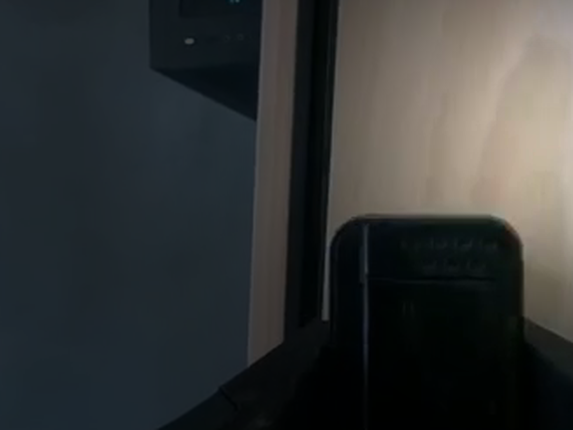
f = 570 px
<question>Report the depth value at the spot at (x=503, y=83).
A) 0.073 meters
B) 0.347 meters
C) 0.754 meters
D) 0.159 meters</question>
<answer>D</answer>
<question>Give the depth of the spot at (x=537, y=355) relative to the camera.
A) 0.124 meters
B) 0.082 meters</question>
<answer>B</answer>
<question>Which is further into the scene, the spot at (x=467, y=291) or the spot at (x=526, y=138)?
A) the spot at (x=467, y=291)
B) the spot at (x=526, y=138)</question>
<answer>B</answer>
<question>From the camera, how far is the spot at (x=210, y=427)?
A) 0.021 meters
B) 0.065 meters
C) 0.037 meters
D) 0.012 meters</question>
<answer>B</answer>
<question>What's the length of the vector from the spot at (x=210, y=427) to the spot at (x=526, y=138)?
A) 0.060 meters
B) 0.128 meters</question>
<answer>B</answer>
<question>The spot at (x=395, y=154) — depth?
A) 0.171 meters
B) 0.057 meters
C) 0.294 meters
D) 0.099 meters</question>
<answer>A</answer>
